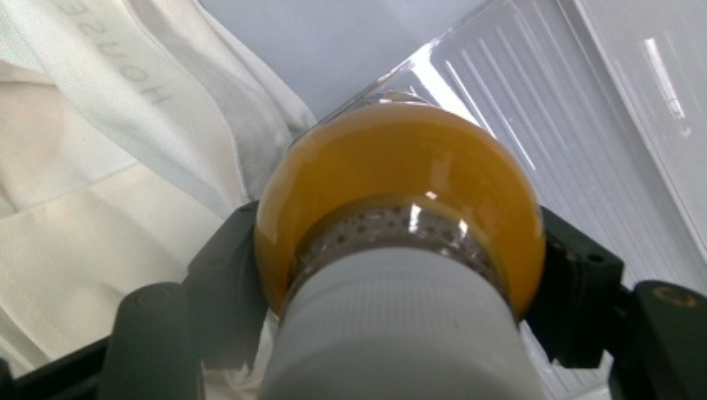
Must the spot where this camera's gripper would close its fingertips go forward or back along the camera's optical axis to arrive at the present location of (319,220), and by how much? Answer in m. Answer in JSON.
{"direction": "back", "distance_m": 0.037}

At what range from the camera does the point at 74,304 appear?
21.5 cm

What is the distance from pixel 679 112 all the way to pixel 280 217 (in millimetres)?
227

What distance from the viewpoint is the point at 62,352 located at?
19.6cm

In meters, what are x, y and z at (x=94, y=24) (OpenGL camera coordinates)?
(-0.095, 0.064, -0.131)

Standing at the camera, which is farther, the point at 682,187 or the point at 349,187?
the point at 682,187

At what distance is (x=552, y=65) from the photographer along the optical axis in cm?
18.9

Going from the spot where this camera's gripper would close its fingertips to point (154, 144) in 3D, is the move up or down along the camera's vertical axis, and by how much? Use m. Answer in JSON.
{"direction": "up", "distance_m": 0.028}

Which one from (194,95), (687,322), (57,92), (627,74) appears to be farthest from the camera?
(57,92)

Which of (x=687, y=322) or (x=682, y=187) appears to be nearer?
(x=687, y=322)

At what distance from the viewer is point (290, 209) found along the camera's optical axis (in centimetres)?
7.7

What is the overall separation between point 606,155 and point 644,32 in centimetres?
6.3

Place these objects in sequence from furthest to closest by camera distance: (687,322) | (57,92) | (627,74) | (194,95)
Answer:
(57,92) → (627,74) → (194,95) → (687,322)

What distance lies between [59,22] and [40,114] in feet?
0.384

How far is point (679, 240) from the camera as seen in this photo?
213 millimetres

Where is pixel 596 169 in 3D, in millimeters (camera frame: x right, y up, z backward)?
(138, 17, -204)

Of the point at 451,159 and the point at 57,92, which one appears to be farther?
the point at 57,92

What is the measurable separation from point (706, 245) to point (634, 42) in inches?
5.10

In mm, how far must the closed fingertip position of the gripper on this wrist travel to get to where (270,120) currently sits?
60

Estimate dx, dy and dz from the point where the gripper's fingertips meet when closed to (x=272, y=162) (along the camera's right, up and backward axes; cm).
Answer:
(-3.7, 2.0, -1.7)

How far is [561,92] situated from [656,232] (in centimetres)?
10.5

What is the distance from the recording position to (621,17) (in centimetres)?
18.1

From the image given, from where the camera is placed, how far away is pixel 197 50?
0.132 metres

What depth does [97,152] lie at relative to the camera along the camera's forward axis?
0.716 feet

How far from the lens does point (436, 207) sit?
0.233 feet

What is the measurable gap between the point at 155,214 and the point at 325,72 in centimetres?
13.7

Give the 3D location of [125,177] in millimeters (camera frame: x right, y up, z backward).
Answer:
(-139, 14, -221)
